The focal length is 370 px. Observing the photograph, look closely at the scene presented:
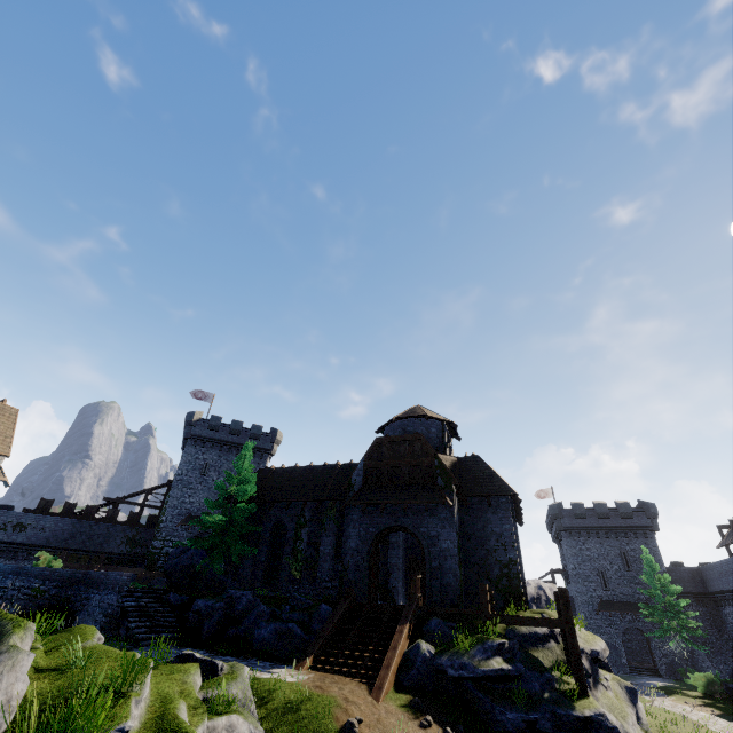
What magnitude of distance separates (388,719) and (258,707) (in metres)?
3.61

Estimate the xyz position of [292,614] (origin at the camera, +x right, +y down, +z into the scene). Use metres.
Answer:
(-3.15, 10.57, 15.62)

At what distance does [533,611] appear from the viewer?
18250 millimetres

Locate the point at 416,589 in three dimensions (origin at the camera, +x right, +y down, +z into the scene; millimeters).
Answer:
(3774, 16876, 27766)

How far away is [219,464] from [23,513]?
58.4 feet

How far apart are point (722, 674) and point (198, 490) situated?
193 feet

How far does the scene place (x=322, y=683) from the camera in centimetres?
1143

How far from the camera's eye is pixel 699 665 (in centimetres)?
3678

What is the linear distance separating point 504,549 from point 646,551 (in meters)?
27.7

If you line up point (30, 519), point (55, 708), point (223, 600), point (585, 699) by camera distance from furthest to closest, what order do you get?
point (30, 519)
point (223, 600)
point (585, 699)
point (55, 708)

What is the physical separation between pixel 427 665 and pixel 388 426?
16.7m

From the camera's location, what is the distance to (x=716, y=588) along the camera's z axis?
3903 cm

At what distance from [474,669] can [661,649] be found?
42958 mm

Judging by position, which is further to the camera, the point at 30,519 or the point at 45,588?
the point at 30,519

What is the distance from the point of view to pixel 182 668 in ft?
29.9

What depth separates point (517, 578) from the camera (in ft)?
64.3

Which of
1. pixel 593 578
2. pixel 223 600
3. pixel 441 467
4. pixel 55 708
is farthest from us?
pixel 593 578

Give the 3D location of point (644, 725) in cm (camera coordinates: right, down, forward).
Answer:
(1180, 1525, 1557)

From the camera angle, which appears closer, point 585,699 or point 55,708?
point 55,708

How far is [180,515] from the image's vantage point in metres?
39.7

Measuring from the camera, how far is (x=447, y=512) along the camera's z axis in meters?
19.7

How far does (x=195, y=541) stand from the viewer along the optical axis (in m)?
23.4

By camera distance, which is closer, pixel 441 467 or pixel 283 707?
pixel 283 707
